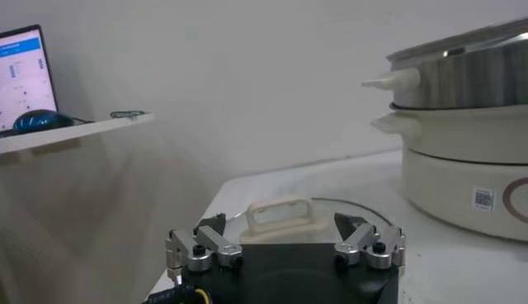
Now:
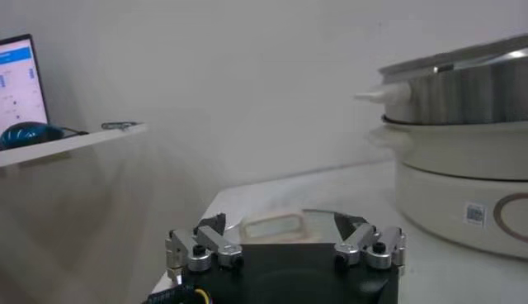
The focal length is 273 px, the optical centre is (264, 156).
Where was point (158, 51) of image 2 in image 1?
[165, 41]
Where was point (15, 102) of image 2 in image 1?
[25, 92]
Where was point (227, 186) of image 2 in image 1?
[233, 176]
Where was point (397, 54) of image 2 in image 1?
[405, 44]
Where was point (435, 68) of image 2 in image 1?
[445, 53]
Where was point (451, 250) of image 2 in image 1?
[459, 236]
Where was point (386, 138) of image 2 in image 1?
[394, 124]
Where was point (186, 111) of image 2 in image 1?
[193, 101]
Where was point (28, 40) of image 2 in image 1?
[37, 31]
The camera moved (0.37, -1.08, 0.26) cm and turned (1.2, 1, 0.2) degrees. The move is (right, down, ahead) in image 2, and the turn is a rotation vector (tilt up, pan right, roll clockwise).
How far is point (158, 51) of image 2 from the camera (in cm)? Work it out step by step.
In image 1: (165, 41)
Lens distortion: small
Without the rotation = (165, 41) rotated by (-1.2, -1, -0.2) degrees = (160, 47)
Disparity in y = 47 - 51 = -4 px, too small to triangulate
Depth ~ 68.7 cm
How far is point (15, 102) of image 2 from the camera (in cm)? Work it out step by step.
In image 1: (25, 92)
Lens distortion: small
Without the rotation = (25, 92) rotated by (-1.2, -1, -0.2) degrees = (17, 98)
Disparity in y = 98 - 102 = -4 px, too small to triangulate
Depth ~ 66.9 cm
